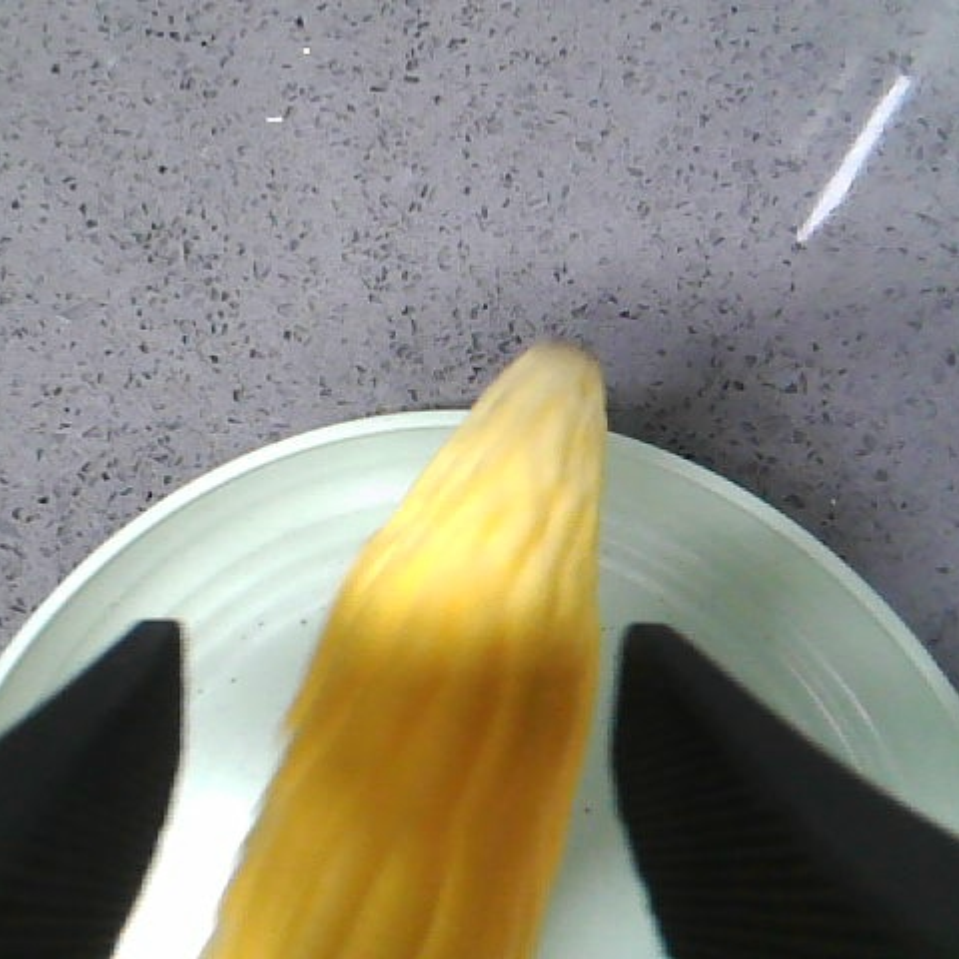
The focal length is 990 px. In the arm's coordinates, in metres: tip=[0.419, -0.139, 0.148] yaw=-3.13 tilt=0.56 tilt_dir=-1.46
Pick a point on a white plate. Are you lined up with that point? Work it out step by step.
White plate: at (240, 558)
Where the gripper would land: (407, 696)
Gap right in the picture ≈ -0.036 m
Gap up in the picture ≈ 0.022 m
Picture right, in the arm's axes = (cos(yaw), sin(yaw)) = (cos(-3.13), sin(-3.13)) = (-1.000, -0.012)
Picture up, in the arm's axes = (-sin(yaw), cos(yaw)) = (0.012, -1.000)
Move = gap right · picture right + gap up · picture up = -0.036 · (-1.000, -0.012) + 0.022 · (0.012, -1.000) = (0.036, -0.022) m
Goal = tip + move = (0.419, -0.139) + (0.036, -0.022) = (0.455, -0.161) m
Distance to move = √(0.036² + (-0.022)²) = 0.042 m
Lined up (within 0.02 m)? 0.042 ≥ 0.02, so no
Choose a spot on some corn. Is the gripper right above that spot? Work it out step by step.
Corn: at (404, 840)
Where the gripper would land: (407, 696)
Gap right in the picture ≈ 0.000 m
Gap up in the picture ≈ -0.016 m
Picture right, in the arm's axes = (cos(yaw), sin(yaw)) = (cos(-3.13), sin(-3.13)) = (-1.000, -0.012)
Picture up, in the arm's axes = (-sin(yaw), cos(yaw)) = (0.012, -1.000)
Move = gap right · picture right + gap up · picture up = 0.000 · (-1.000, -0.012) + (-0.016) · (0.012, -1.000) = (0.000, 0.016) m
Goal = tip + move = (0.419, -0.139) + (0.000, 0.016) = (0.419, -0.123) m
Distance to move = √(0.000² + 0.016²) = 0.016 m
Lined up (within 0.02 m)? 0.016 < 0.02, so yes
